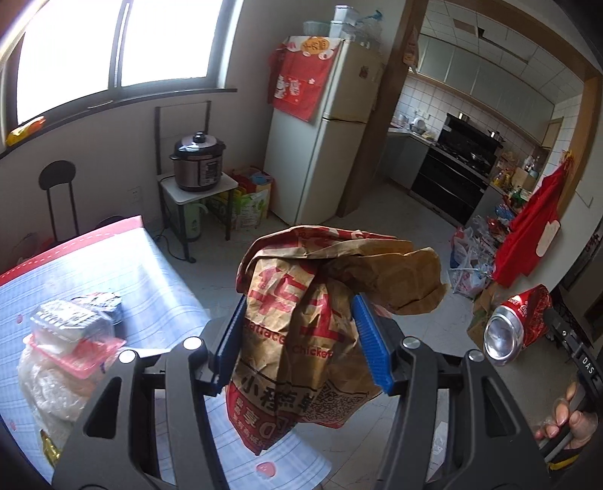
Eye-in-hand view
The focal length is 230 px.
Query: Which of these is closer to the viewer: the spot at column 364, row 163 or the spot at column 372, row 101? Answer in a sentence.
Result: The nearer one is the spot at column 372, row 101.
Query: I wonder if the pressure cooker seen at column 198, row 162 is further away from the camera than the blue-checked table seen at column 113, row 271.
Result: Yes
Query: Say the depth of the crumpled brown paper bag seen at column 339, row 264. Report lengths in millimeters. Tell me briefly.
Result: Approximately 122 mm.
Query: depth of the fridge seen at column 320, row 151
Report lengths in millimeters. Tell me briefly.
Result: Looks like 1308 mm.
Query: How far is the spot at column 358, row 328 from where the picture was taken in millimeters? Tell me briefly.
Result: Somewhere near 97 mm.
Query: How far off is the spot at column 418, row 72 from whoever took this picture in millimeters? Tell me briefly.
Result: Looks like 2210 mm.
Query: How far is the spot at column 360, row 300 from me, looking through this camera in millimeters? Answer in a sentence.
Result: It's 103 mm away.
